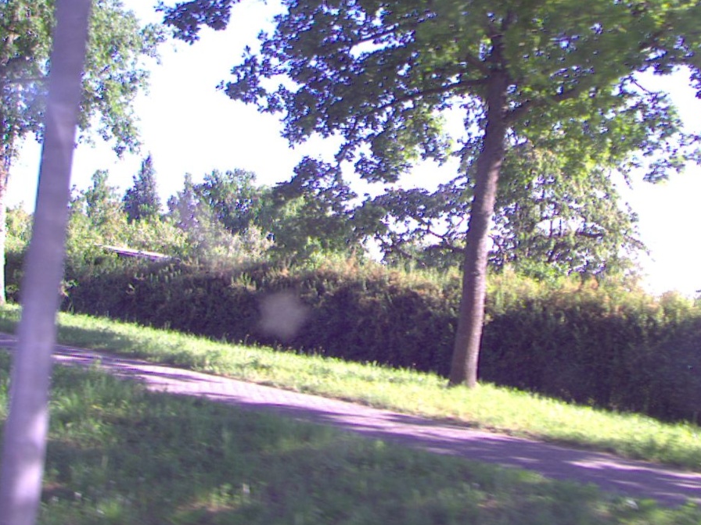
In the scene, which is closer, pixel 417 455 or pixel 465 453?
pixel 417 455

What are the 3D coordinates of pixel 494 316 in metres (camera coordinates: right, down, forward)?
(3.04, 1.10, 16.14)

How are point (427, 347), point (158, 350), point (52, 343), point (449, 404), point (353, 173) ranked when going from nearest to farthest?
point (52, 343)
point (449, 404)
point (158, 350)
point (353, 173)
point (427, 347)

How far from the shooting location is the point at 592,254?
2670cm

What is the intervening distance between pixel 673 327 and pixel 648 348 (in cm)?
85

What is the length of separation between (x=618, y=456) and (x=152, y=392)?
5.31 metres

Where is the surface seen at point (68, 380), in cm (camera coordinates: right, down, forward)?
(-319, 129, 878)

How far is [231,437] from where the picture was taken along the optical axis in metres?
6.66

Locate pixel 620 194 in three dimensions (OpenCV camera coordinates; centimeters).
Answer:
(885, -212, 2523)

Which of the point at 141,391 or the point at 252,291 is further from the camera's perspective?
the point at 252,291

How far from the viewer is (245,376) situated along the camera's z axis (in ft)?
36.9

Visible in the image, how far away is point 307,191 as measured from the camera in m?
14.2

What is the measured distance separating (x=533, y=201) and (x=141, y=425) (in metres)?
19.1

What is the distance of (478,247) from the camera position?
1207cm

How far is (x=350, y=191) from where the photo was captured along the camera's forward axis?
1490 centimetres

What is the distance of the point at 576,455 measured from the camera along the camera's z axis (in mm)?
8019

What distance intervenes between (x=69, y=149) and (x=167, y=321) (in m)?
19.1

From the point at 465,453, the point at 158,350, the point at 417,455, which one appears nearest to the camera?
the point at 417,455

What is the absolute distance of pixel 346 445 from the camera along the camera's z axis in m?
6.74

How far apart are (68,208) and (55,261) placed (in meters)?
0.21

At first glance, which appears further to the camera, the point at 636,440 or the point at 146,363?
the point at 146,363

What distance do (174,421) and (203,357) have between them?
528 cm

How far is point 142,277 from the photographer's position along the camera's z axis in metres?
23.4
